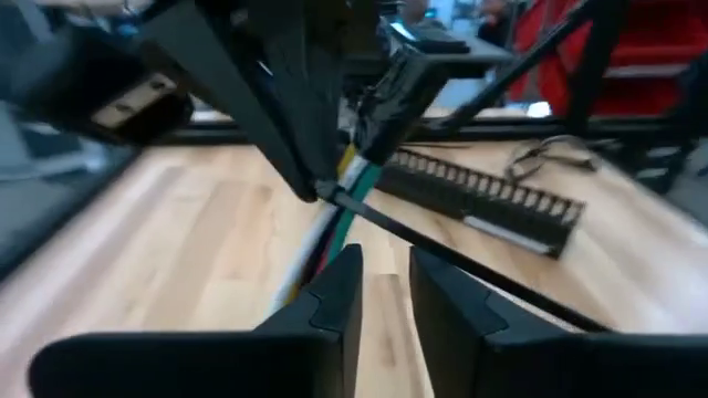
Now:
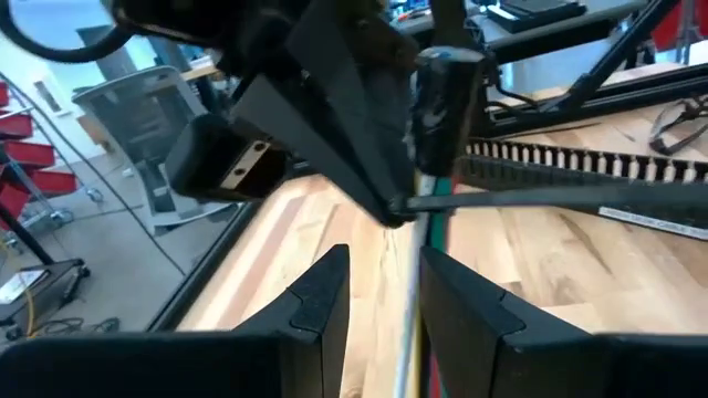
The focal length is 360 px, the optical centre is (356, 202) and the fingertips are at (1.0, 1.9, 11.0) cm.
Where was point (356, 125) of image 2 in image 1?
[294, 89]
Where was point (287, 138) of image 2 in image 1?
[207, 80]
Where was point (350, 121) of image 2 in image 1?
[287, 82]
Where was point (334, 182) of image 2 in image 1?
[256, 146]
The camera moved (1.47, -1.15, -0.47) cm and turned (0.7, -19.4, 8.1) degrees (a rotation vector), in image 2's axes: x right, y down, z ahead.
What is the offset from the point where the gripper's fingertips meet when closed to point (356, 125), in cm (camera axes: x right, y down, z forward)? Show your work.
Same point in image 1: (294, 89)
Lens distortion: small
Without the rotation = (294, 89) rotated by (-0.7, 19.4, -8.1) degrees = (402, 96)
Shift in x = 402 − 356 = 46 px
Pixels from centre = 402 − 356 = 46 px
Depth = (focal length × move right − pixels from centre × move ahead) / shift = (360 × 1.47 − 46 × (-0.47)) / 46 = (529.2 − (-21.62)) / 46 = 550.82 / 46 = 12.0 cm
Right of the camera = (x − centre x) × depth / focal length = (356 − 356) × 12.0 / 360 = 0.0 cm
Down from the camera = (y − centre y) × depth / focal length = (125 − 202) × 12.0 / 360 = -2.6 cm
From the fingertips = (right, down, depth) − fingertips = (0.0, -2.6, 12.0) − (1.0, 1.9, 11.0) = (-1.0, -4.5, 1.0) cm
Between the fingers? no
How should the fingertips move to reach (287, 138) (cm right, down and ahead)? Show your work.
Same point in image 1: (207, 80)
Lens distortion: small
Without the rotation = (207, 80) rotated by (-0.7, 19.4, -8.1) degrees = (323, 107)
Shift in x = 323 − 287 = 36 px
Pixels from centre = 323 − 356 = -33 px
Depth = (focal length × move right − pixels from centre × move ahead) / shift = (360 × 1.47 − (-33) × (-0.47)) / 36 = (529.2 − 15.51) / 36 = 513.69 / 36 = 14.3 cm
Right of the camera = (x − centre x) × depth / focal length = (287 − 356) × 14.3 / 360 = -2.7 cm
Down from the camera = (y − centre y) × depth / focal length = (138 − 202) × 14.3 / 360 = -2.5 cm
From the fingertips = (right, down, depth) − fingertips = (-2.7, -2.5, 14.3) − (1.0, 1.9, 11.0) = (-3.7, -4.4, 3.3) cm
Between the fingers? no
